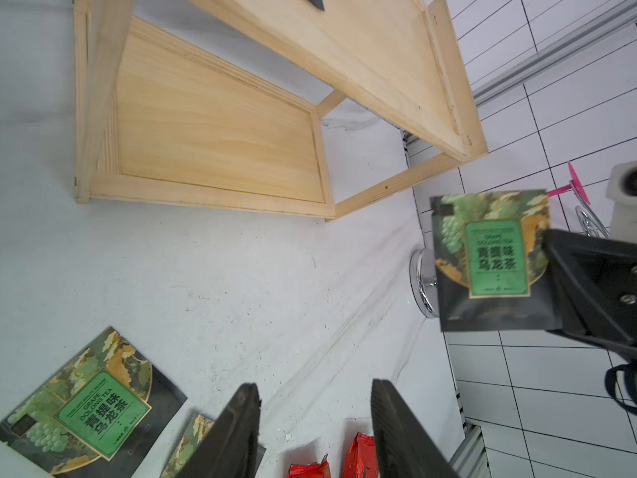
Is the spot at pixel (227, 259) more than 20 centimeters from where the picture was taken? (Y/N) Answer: Y
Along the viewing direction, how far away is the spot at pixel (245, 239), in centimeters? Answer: 32.0 centimeters
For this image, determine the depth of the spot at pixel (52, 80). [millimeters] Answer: 219 millimeters
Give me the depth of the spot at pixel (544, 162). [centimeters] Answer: 58.8 centimeters
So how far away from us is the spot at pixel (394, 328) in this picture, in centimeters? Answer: 50.7 centimeters
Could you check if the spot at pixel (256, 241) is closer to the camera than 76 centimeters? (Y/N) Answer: Y
